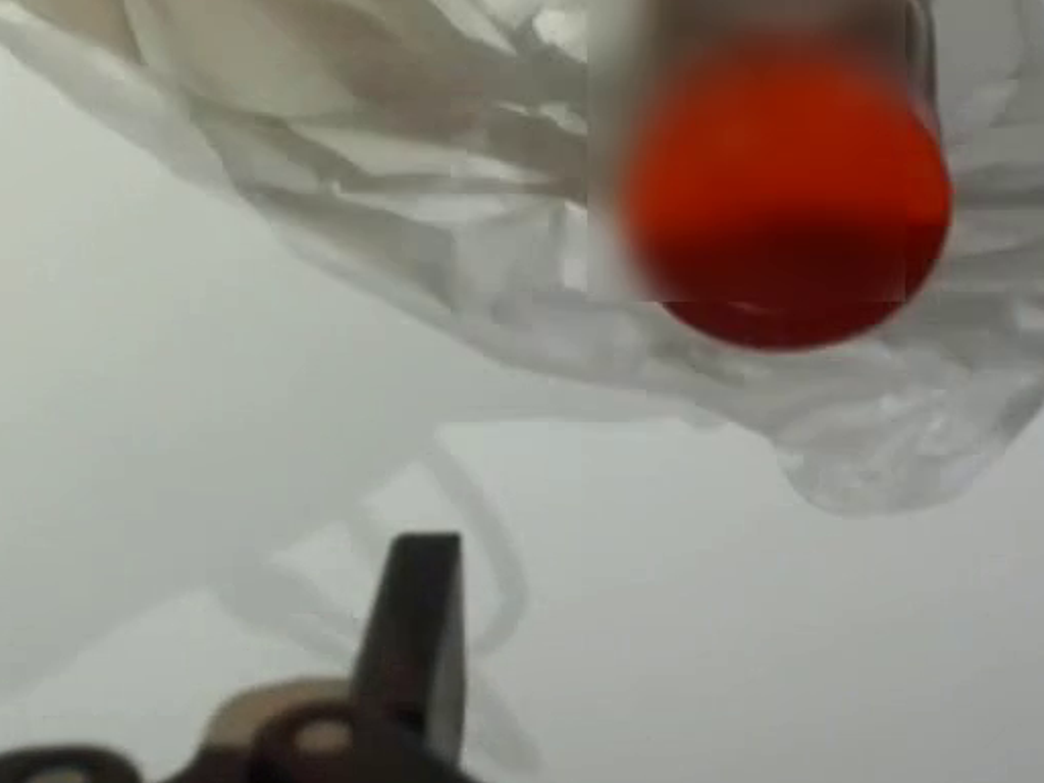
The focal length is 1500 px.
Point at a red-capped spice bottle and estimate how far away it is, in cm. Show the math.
Pixel: (786, 186)
Edges: (641, 93), (934, 93)
Span in pixels = 934 - 641 = 293 px
Physical span ~ 3.9 cm
Depth = focal length * physical span / span in pixels = 1500 * 3.9 / 293 = 20.0 cm
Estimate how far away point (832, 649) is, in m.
0.404
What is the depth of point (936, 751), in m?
0.425
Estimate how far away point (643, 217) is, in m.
0.200
